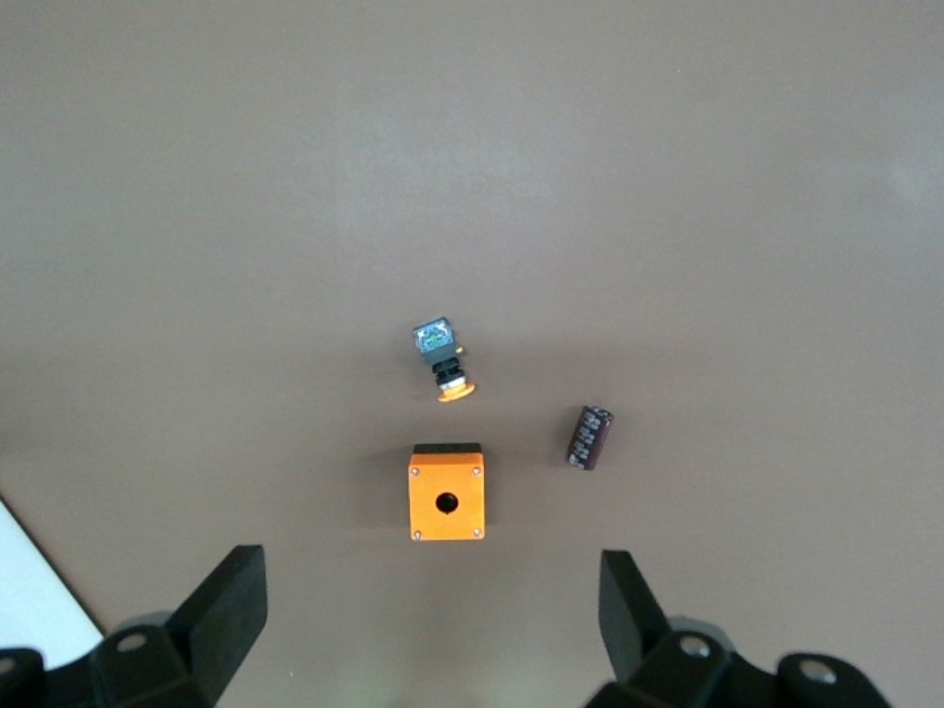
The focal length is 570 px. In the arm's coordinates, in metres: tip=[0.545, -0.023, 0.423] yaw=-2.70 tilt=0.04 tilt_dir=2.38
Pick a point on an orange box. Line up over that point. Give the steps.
Orange box: at (447, 471)
Spot straight below the gripper: (454, 355)
Error right in the image ≈ -0.007 m
Error up in the image ≈ -0.107 m
Image right, in the arm's axes = (cos(yaw), sin(yaw)) = (cos(-2.70), sin(-2.70)) = (-0.904, -0.427)
Image up, in the arm's axes = (-sin(yaw), cos(yaw)) = (0.427, -0.904)
Move = error right * image right + error up * image up = -0.007 * (-0.904, -0.427) + (-0.107) * (0.427, -0.904) = (-0.039, 0.100) m
Goal = tip + move = (0.545, -0.023) + (-0.039, 0.100) = (0.506, 0.077) m
Distance to move = sqrt((-0.039)^2 + 0.100^2) = 0.107 m
Already lined up (within 0.02 m)? 0.107 >= 0.02, so no
